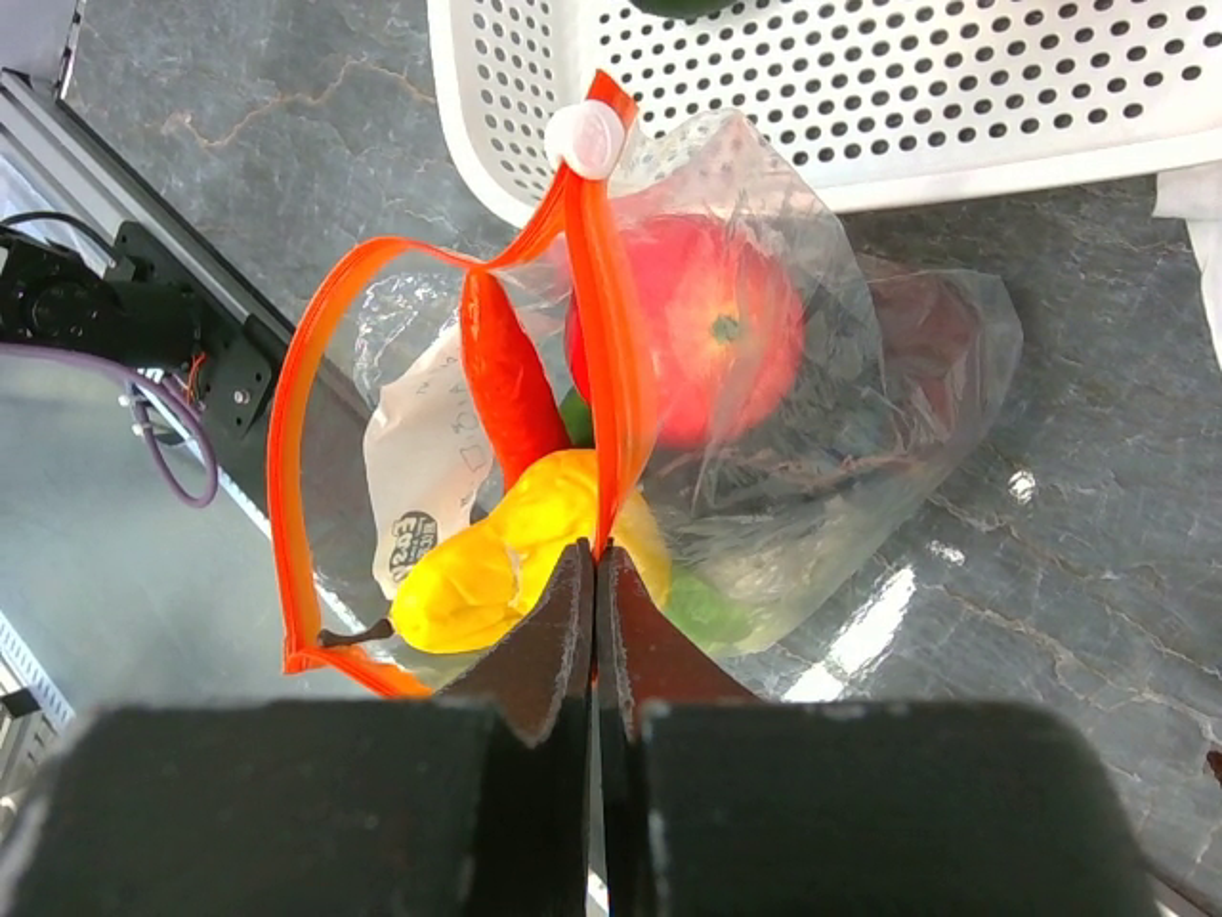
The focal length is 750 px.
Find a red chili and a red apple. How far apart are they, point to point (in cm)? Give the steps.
Red chili: pixel (510, 392), depth ≈ 24.0 cm
Red apple: pixel (718, 300), depth ≈ 22.1 cm
Difference in the image plane ≈ 6.9 cm
Depth difference = 24.0 - 22.1 = 1.9 cm
Distance = sqrt(difference in the image plane^2 + depth difference^2) = sqrt(6.9^2 + 1.9^2) = 7.2 cm
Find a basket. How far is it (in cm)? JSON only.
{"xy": [898, 104], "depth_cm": 33.4}
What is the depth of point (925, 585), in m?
0.357
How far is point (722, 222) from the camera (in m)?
0.218
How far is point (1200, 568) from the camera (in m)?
0.307
